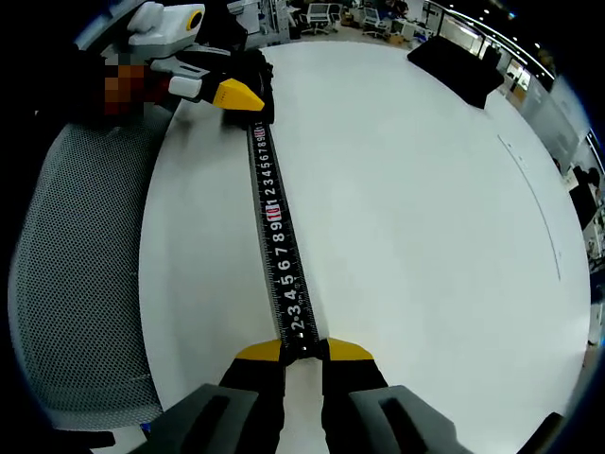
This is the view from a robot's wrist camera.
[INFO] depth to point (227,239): 15.5 cm
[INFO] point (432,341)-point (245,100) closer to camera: Point (432,341)
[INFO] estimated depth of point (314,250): 14.8 cm
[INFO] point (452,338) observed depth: 11.8 cm
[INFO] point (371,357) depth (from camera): 8.0 cm
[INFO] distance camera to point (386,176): 16.7 cm
